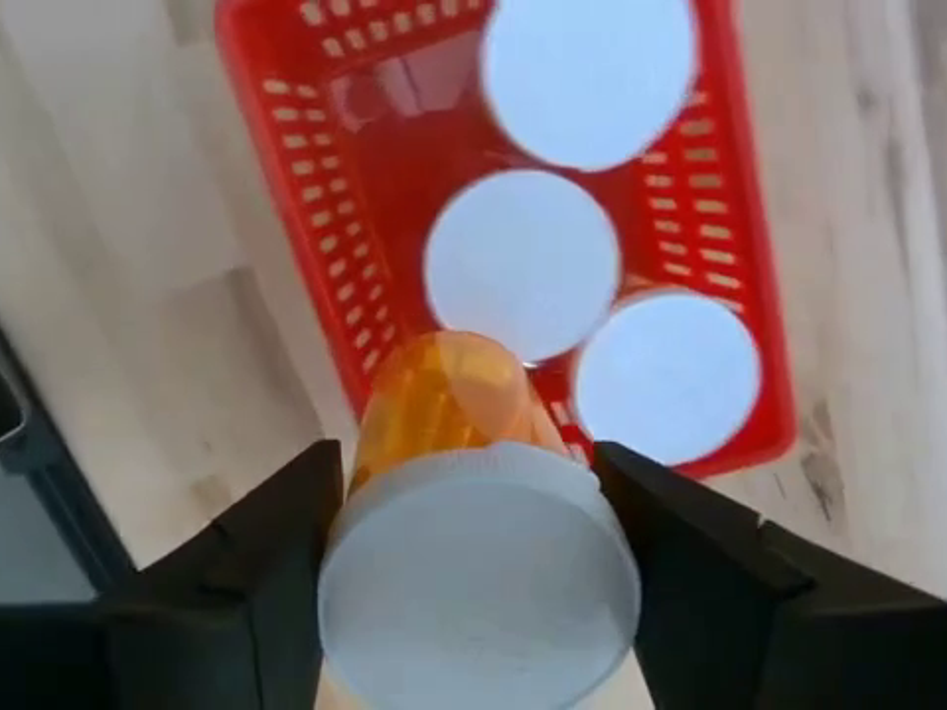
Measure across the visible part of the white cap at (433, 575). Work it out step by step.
True size ≈ 3.8 cm
Opposite edges: (322, 575), (636, 575)
Size in pixels = 636 − 322 = 314 px
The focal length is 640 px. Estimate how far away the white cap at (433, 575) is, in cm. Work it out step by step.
Depth = focal length × true size ÷ size in pixels = 640 × 3.8 ÷ 314 = 7.7 cm
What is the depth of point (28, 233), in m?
0.214
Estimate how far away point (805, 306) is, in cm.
21.8
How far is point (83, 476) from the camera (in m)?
0.241
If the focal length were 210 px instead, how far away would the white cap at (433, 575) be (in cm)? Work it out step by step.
Depth = focal length × true size ÷ size in pixels = 210 × 3.8 ÷ 314 = 2.5 cm
